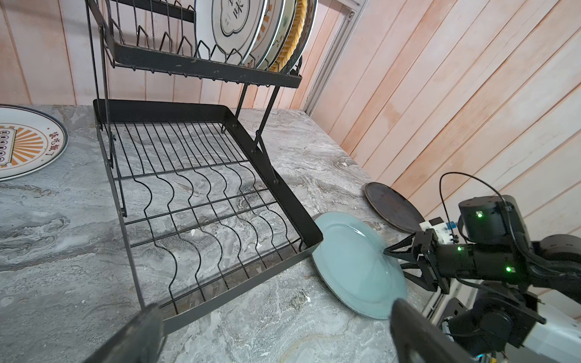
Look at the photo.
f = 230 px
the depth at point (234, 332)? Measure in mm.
About 314 millimetres from the camera.
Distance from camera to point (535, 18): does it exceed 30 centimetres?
yes
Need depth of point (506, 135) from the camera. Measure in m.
I'd estimate 0.625 metres.
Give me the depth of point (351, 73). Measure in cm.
Roughly 86.9 centimetres.
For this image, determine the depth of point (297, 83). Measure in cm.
It's about 37.8 centimetres away.
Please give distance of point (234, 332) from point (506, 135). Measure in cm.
Looks like 76.4 centimetres.
